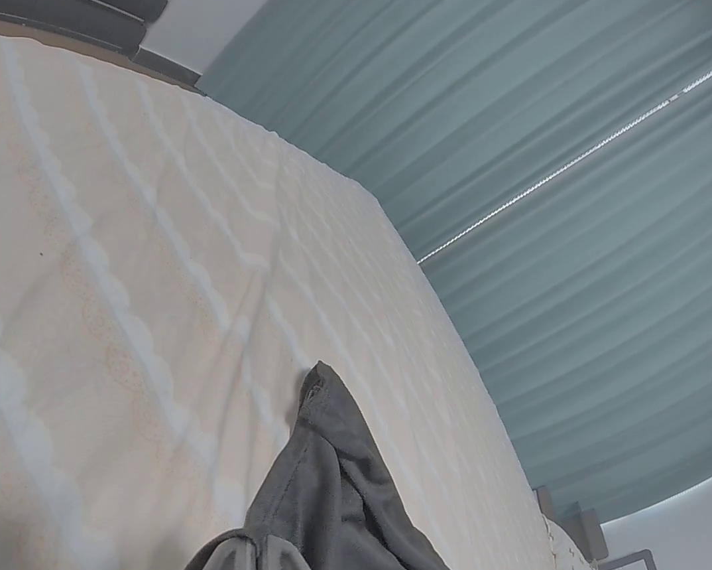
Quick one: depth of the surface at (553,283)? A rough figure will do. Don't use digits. One hundred fifty-three centimetres
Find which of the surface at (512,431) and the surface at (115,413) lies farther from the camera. The surface at (512,431)
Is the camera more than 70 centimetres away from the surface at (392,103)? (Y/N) Y
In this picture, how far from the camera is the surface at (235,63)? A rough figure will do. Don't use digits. One hundred eighty-four centimetres
